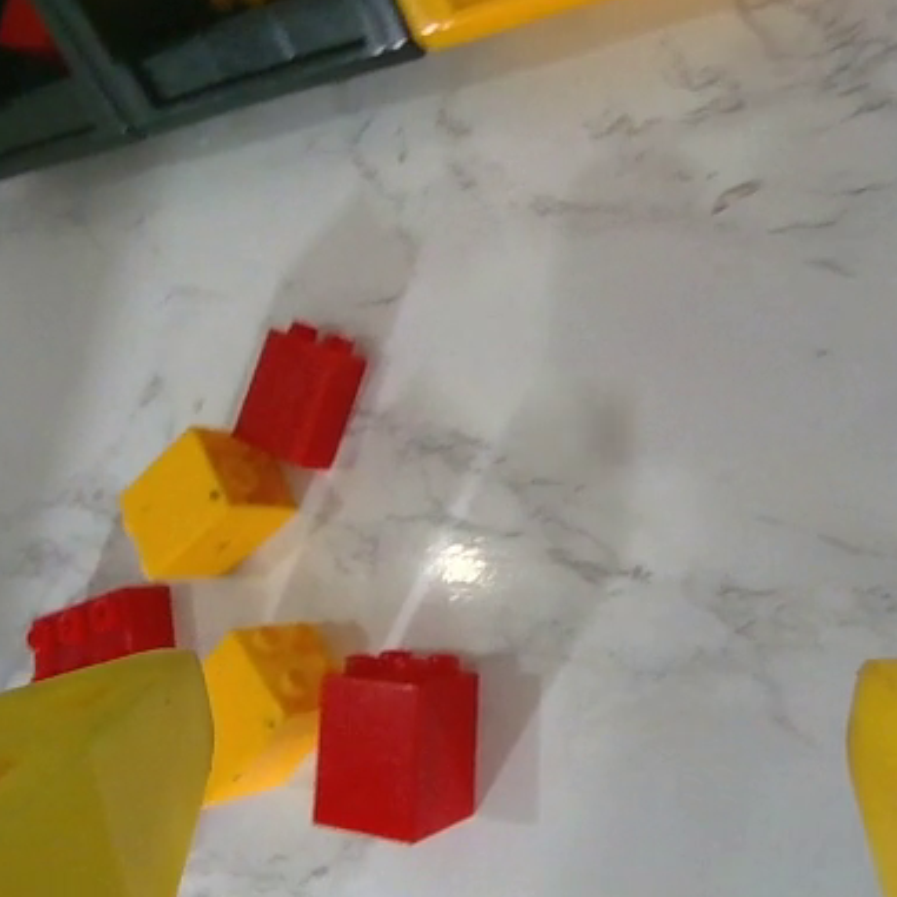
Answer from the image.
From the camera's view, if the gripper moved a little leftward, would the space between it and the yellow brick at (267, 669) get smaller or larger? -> Smaller.
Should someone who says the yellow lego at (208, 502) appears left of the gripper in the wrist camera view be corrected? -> No.
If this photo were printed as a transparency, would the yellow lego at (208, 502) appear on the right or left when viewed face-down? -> Right.
